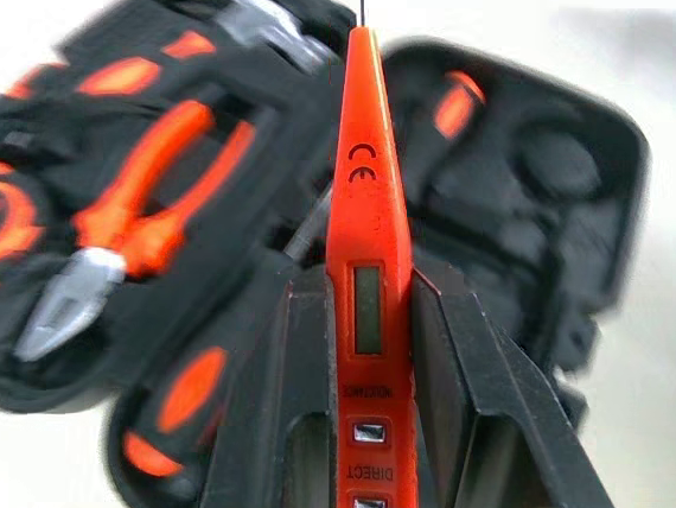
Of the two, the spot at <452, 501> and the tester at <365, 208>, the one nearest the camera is the spot at <452, 501>.
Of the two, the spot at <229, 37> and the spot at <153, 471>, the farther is the spot at <229, 37>.
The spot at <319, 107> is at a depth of 224 mm.
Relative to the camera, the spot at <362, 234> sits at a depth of 86 mm.
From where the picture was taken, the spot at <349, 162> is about 90 mm away.
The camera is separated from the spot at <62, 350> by 168 mm.
